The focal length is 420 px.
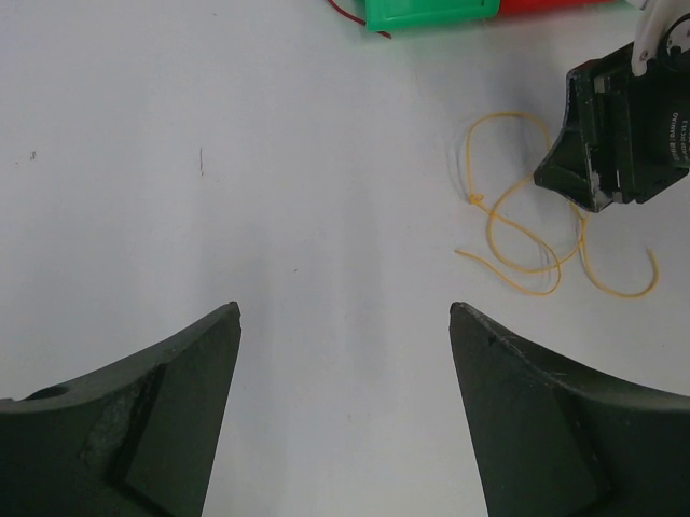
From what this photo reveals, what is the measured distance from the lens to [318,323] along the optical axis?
34.0 cm

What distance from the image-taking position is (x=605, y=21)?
0.410 m

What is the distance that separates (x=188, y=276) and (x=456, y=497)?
0.273m

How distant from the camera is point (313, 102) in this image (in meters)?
0.375

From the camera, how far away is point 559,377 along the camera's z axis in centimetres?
8.2

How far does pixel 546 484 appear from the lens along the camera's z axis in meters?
0.079

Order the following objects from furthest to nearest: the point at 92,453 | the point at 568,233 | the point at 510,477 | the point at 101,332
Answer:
the point at 568,233 → the point at 101,332 → the point at 510,477 → the point at 92,453

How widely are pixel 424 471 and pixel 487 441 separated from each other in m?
0.244

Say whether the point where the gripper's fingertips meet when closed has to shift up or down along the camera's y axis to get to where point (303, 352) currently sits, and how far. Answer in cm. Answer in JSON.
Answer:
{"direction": "down", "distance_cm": 5.5}

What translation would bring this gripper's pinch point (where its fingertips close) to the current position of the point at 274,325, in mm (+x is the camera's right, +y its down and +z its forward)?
(-58, 34, 188)

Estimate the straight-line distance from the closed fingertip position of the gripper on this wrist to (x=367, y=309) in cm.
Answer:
19.7

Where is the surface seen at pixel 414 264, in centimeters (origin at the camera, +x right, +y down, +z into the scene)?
(5.5, 0.2, 35.4)

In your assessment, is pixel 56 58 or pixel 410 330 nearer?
pixel 410 330

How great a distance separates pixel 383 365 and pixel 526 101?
0.902 feet

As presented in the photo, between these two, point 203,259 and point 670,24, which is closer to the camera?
point 670,24

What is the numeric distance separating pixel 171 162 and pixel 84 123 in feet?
0.274

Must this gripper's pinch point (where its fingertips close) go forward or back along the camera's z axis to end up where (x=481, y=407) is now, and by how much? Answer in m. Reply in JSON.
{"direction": "back", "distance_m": 0.034}

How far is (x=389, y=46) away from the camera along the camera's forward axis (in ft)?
1.283

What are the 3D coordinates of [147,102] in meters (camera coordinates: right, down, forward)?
(-0.176, -0.139, 0.365)

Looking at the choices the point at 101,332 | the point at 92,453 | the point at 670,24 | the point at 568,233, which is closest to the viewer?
the point at 92,453

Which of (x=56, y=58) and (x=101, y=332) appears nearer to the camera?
(x=101, y=332)

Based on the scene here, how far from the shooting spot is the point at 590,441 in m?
0.064

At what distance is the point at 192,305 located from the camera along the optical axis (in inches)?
13.23

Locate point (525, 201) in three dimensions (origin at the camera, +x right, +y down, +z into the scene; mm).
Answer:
(156, -53, 370)

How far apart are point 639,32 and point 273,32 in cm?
29.0

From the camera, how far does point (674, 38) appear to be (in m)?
0.233

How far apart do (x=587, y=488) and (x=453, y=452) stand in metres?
0.287
